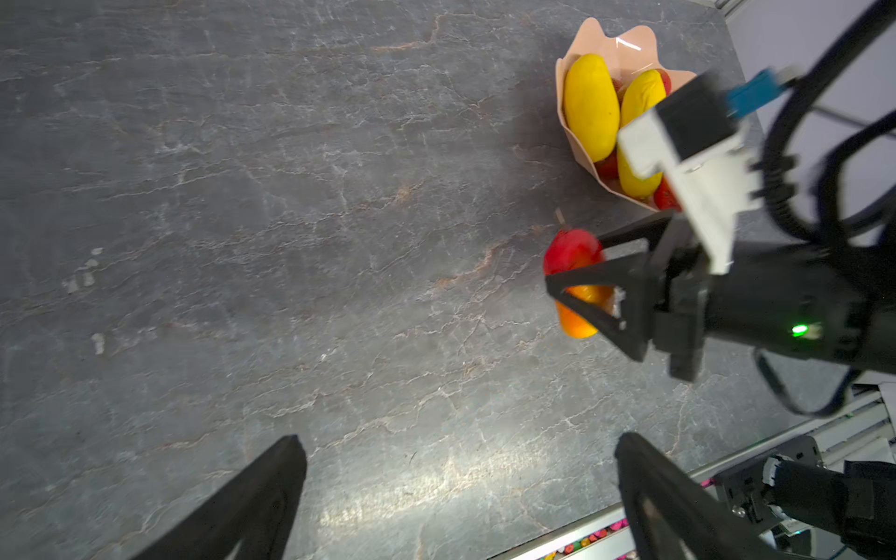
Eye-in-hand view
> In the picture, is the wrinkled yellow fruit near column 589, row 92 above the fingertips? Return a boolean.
True.
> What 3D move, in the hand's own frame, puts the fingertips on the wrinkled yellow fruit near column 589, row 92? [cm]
16.0 centimeters to the right / 10.1 centimeters up / 34.1 centimeters forward.
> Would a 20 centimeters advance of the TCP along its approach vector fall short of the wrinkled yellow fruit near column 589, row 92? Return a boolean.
True
